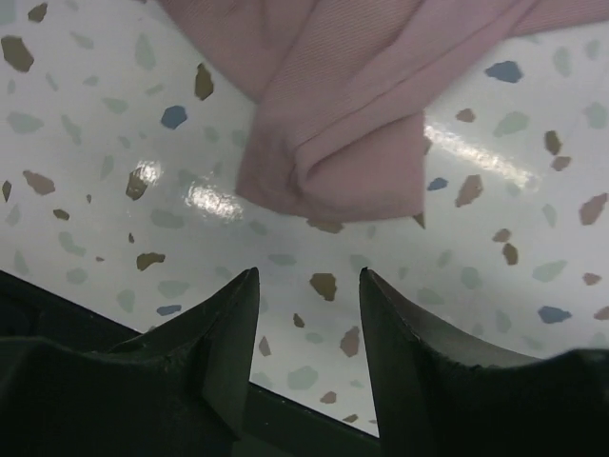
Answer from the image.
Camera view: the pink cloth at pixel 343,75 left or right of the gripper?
right
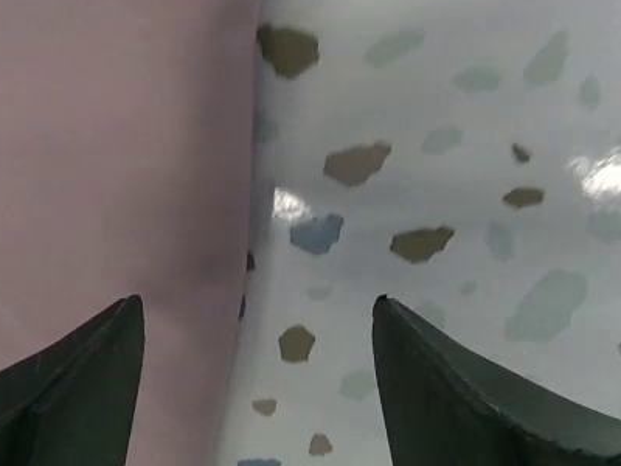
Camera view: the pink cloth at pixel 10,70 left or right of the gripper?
left
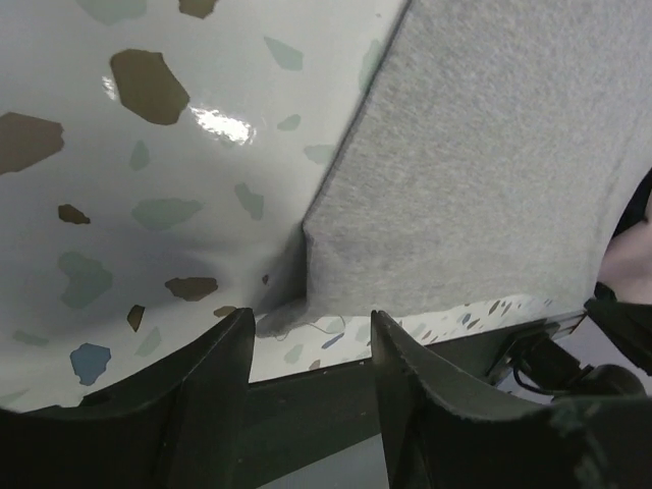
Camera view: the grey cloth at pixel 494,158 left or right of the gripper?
right
